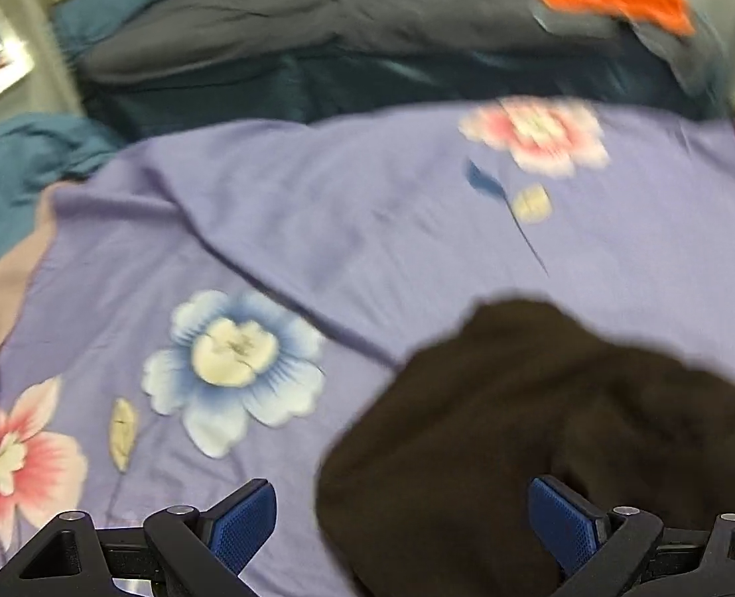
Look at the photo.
Query: Where along the depth axis is point (698, 438), counting from the camera (cm)? Round it.
Result: Looks like 24 cm.
Query: Determine whether point (611, 528) or point (617, 302) is closer to the camera.
Result: Point (611, 528), it seems.
Query: Please tell me the depth of point (559, 268) as seen from the camera. [cm] Round it.
Result: Roughly 36 cm.
Query: what is distance of point (264, 582) to the camera
[cm] Round it.
Result: 23 cm from the camera.
Query: Is point (314, 297) further back in the scene than point (52, 254)?
Result: nope
